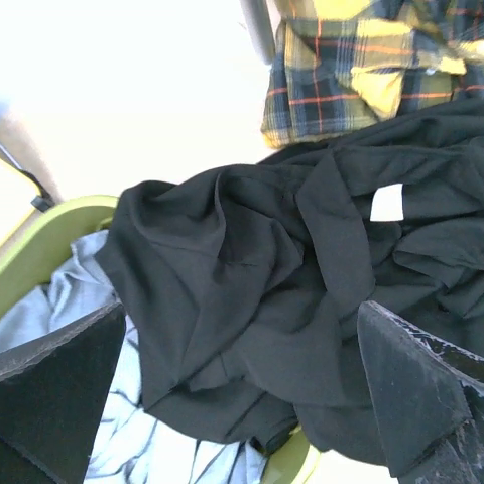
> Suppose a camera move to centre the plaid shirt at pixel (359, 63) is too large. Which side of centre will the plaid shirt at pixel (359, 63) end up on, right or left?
Left.
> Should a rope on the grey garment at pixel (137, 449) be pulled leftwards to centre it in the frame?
No.
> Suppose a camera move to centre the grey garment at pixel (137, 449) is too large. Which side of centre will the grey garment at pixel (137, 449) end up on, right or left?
Right.
